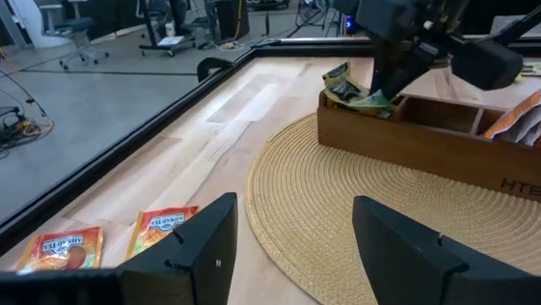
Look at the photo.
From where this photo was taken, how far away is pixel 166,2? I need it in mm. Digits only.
3946
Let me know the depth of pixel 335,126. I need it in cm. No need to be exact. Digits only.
36
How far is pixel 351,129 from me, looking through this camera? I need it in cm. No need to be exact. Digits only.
35
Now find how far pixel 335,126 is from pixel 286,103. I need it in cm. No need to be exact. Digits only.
15
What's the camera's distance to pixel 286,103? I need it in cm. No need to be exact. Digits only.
49
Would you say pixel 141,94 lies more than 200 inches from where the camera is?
nope
